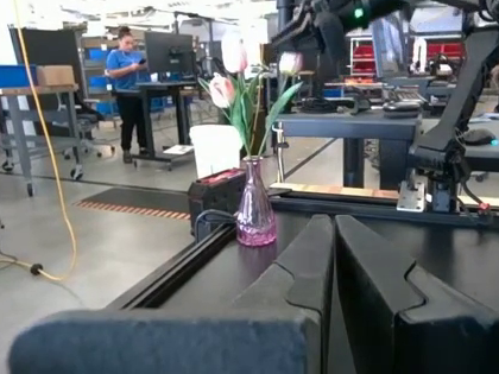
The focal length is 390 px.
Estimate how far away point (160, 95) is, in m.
4.28
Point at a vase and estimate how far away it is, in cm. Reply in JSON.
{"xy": [254, 215], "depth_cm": 62.8}
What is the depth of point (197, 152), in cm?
336.5
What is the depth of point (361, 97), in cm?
126.6
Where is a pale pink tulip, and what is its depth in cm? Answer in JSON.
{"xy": [220, 84], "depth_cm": 54.8}
